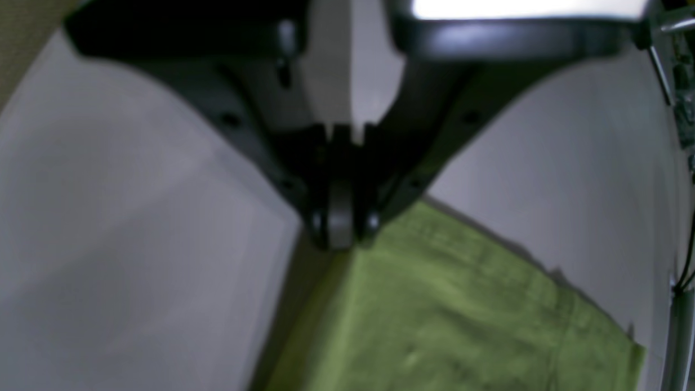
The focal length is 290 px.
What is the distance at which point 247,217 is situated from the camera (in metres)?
0.102

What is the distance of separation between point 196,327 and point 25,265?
45 millimetres

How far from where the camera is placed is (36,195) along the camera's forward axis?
0.247ft

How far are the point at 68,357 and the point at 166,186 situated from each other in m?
0.049

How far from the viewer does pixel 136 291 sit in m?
0.085

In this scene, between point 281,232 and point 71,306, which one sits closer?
point 71,306

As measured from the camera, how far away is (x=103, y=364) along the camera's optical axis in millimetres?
79

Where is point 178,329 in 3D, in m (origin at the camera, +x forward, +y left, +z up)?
(0.088, 0.049, -0.039)

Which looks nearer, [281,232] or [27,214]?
[27,214]

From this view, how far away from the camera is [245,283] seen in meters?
0.099

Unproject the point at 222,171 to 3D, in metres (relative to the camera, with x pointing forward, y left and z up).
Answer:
(0.099, 0.043, 0.008)

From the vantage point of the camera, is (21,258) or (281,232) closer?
(21,258)

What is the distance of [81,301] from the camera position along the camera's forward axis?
79 millimetres

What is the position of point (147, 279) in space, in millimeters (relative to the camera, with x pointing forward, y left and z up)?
(86, 57, -24)

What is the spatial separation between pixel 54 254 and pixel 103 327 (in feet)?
0.074

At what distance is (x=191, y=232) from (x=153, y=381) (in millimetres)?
41

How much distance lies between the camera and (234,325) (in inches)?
3.78

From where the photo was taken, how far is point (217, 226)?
9.6cm

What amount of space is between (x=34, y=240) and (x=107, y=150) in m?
0.028

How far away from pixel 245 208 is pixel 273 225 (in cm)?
1.2

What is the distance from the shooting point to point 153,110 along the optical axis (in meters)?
0.092
